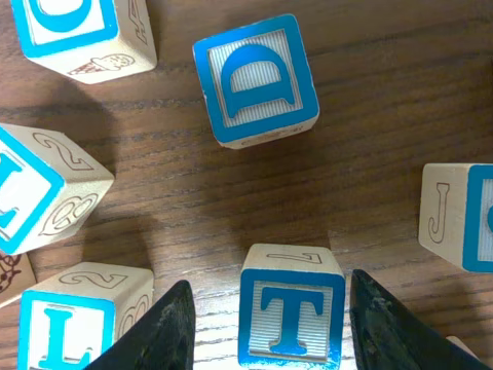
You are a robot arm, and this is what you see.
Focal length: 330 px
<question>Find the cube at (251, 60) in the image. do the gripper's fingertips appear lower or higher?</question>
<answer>lower</answer>
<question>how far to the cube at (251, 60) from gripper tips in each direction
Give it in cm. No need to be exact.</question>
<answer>0 to the left / 6 up / 3 forward</answer>
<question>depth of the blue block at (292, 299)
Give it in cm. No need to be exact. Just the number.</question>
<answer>9</answer>
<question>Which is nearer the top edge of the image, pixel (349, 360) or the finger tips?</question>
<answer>the finger tips</answer>
